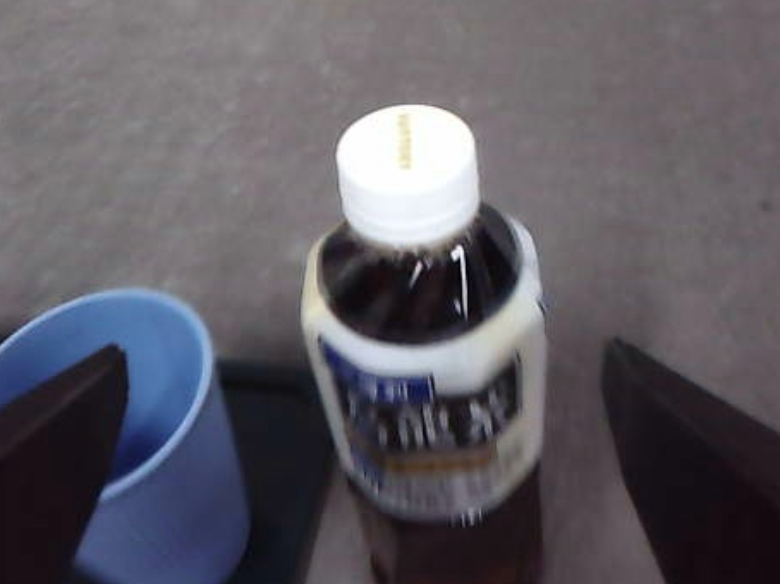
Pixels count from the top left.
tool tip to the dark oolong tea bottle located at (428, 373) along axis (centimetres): 4.1
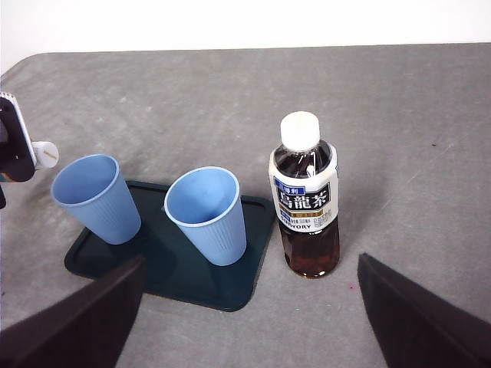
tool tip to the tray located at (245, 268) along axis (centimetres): 24.8
